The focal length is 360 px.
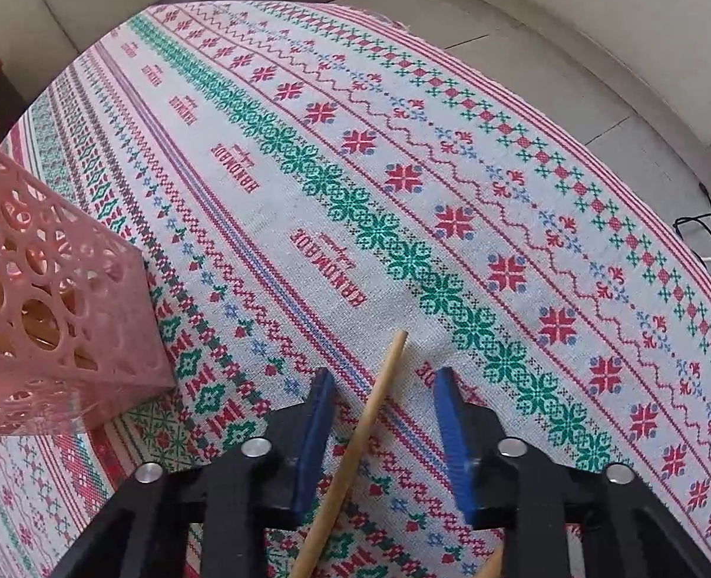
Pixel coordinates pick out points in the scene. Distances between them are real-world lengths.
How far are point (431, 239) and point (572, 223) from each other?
0.199ft

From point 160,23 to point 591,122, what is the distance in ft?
1.911

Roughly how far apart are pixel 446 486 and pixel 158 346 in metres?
0.116

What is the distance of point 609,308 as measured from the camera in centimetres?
11.5

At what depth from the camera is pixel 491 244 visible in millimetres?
128

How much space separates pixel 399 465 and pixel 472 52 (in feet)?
2.083

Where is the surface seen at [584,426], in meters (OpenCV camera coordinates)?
(0.080, 0.049, 0.104)

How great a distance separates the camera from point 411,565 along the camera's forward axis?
9.7 centimetres

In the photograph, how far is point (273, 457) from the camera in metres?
0.075

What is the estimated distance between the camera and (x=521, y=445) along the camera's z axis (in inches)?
2.89

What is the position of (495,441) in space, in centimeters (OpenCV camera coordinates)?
(3.4, 3.7, 7.8)

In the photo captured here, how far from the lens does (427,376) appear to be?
0.117 m

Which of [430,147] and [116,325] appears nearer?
[116,325]

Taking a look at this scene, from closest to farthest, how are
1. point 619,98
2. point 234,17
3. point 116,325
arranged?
point 116,325 → point 234,17 → point 619,98

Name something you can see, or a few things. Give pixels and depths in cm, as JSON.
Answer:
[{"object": "pale wooden chopstick", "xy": [355, 459], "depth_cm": 10.9}]

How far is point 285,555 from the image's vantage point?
0.102 m

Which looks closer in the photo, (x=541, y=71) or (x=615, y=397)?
(x=615, y=397)

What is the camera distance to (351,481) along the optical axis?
10.7cm
